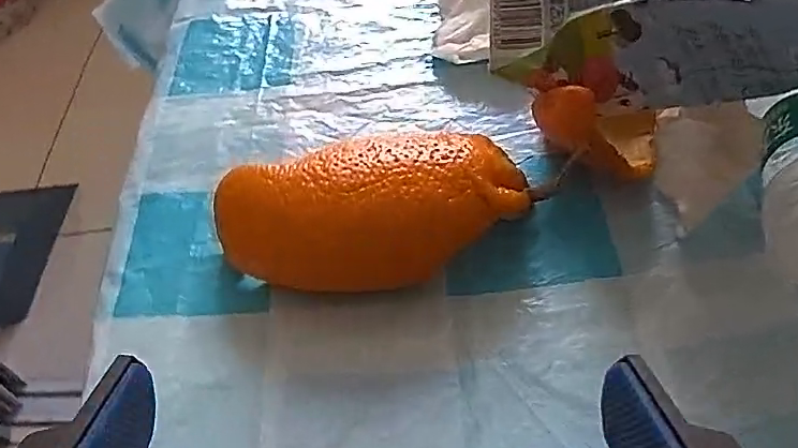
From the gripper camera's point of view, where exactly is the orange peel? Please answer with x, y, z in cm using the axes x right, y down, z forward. -0.2, 0.7, 19.5
